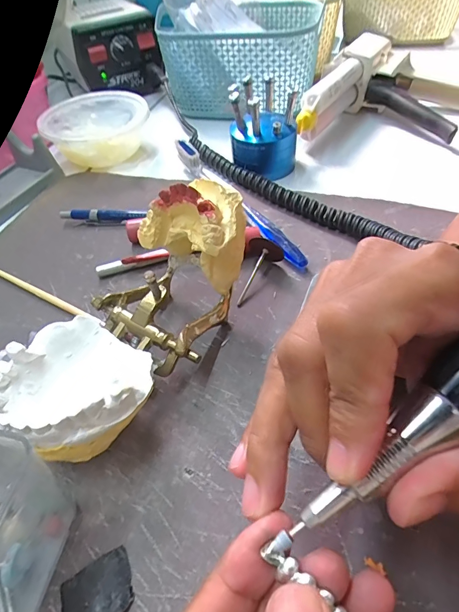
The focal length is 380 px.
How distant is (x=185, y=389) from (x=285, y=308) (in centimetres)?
8.1

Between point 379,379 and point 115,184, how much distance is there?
32.9 centimetres

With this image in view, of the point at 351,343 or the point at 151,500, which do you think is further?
the point at 151,500

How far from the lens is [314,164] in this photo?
0.360 m

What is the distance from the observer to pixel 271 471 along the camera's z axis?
0.119 meters

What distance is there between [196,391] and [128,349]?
0.144 ft

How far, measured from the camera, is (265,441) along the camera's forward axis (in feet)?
0.401

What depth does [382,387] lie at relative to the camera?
0.324 ft

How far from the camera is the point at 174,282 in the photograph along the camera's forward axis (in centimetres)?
26.8

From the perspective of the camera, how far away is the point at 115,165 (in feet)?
1.268

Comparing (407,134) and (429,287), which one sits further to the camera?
(407,134)

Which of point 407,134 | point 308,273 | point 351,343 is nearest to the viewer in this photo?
point 351,343

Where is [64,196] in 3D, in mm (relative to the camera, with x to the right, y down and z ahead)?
(-150, -99, 353)

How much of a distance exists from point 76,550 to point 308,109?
0.360 m

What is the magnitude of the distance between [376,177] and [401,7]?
0.215 metres

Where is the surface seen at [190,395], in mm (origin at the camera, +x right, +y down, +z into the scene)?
(-21, 49, 208)

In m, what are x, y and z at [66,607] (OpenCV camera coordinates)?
(-0.064, 0.118, 0.148)

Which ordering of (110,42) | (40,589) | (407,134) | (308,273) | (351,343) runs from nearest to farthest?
(351,343)
(40,589)
(308,273)
(407,134)
(110,42)

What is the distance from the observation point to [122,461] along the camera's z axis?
0.613 feet

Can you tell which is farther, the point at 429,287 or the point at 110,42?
the point at 110,42

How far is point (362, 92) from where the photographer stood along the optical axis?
39.7 cm

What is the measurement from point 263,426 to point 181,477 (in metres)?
0.076

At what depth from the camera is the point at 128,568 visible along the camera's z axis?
155 millimetres
